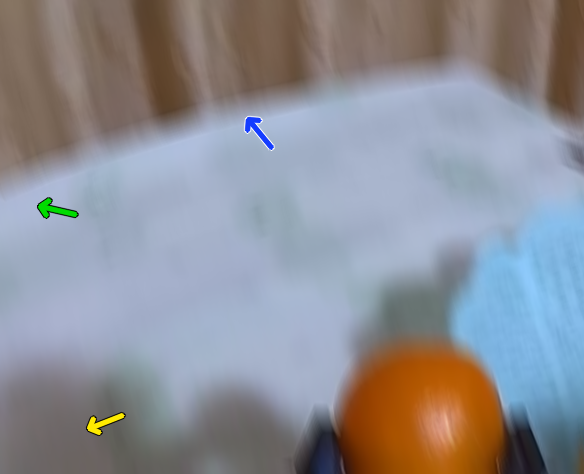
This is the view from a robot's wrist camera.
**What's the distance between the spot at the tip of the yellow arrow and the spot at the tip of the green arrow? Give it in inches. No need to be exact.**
9 inches

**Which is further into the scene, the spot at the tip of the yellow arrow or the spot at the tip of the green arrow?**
The spot at the tip of the green arrow

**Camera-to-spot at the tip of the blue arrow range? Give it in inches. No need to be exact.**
18 inches

